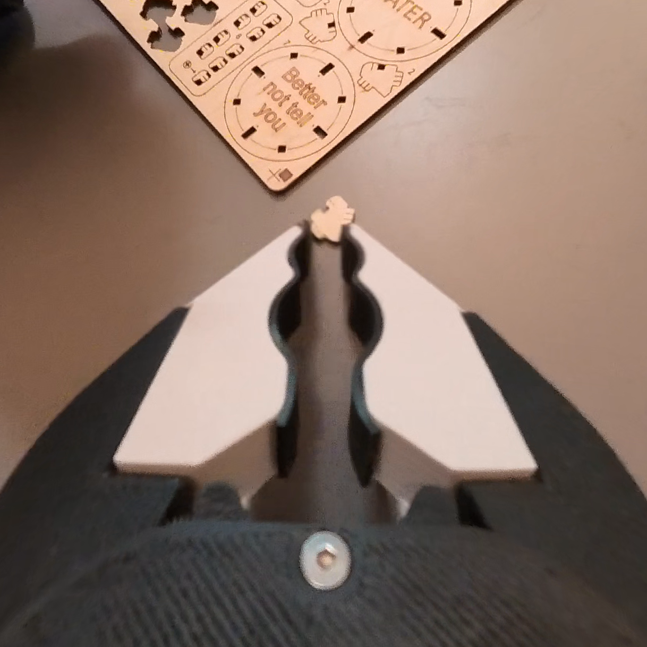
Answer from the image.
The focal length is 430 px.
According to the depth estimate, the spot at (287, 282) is 4 in from the camera.
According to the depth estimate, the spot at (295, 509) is 6 in from the camera.
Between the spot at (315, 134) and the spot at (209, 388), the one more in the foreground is the spot at (209, 388).
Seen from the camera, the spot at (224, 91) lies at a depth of 7 in.
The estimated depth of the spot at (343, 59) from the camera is 6 in.
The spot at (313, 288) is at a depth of 6 in.
